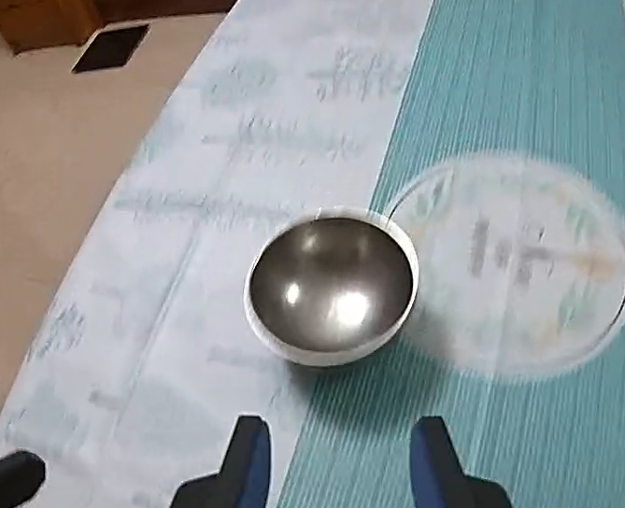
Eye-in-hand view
Report the depth value at pixel 575,483. [meters] Roughly is fine. 0.32
What's the depth to pixel 493,10? [meters] Roughly is fine. 0.60
Could you figure out which of pixel 1,461 and pixel 2,363 is farther away? pixel 2,363
